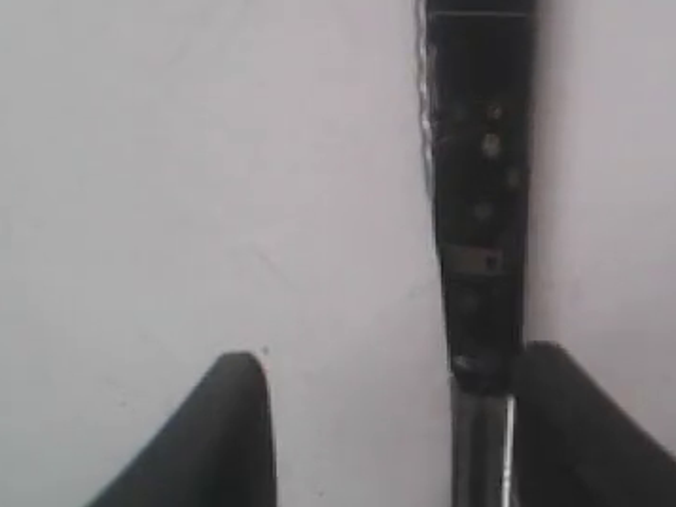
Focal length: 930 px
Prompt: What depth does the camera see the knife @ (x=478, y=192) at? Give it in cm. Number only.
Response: 13.8

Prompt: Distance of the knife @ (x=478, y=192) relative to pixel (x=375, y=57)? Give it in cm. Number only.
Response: 2.5

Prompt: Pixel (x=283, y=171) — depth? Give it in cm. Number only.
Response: 14.2

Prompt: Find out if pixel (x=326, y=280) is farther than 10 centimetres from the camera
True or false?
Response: true

